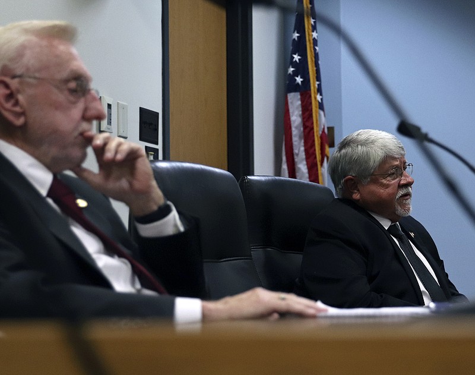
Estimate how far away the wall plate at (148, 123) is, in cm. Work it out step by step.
Endpoints: (149, 109), (148, 143)
True size ≈ 9.9 cm
Size in the image = √((149 − 148)² + (143 − 109)²) = 34 px
Focal length ≈ 1440 px
Depth = focal length × true size / size in the image = 1440 × 9.9 / 34 = 419.3 cm
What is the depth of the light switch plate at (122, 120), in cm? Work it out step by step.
Endpoints: (122, 102), (121, 137)
True size ≈ 8.9 cm
Size in the image = √((122 − 121)² + (137 − 102)²) = 35 px
Depth = focal length × true size / size in the image = 1440 × 8.9 / 35 = 366.2 cm
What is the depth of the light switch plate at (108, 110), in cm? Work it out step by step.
Endpoints: (104, 96), (104, 132)
True size ≈ 8.9 cm
Size in the image = 132 − 96 = 36 px
Depth = focal length × true size / size in the image = 1440 × 8.9 / 36 = 356.0 cm
